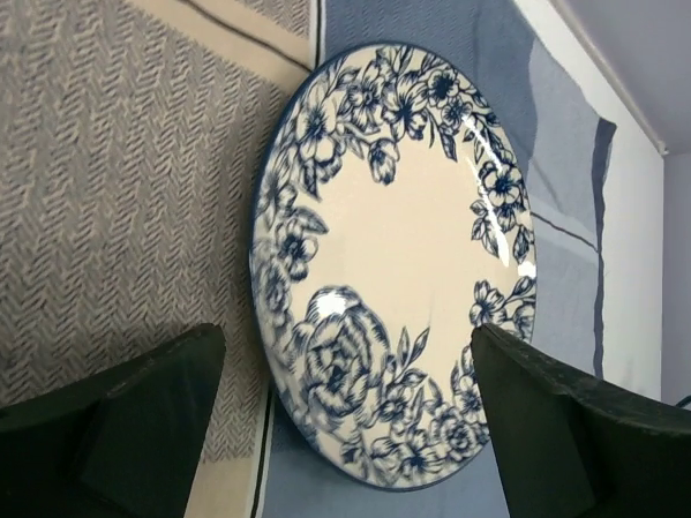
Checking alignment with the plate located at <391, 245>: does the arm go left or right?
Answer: Right
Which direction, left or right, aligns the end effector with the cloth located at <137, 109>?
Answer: Left
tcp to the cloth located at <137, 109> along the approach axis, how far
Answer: 5.1 cm
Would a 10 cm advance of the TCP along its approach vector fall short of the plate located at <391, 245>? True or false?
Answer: False
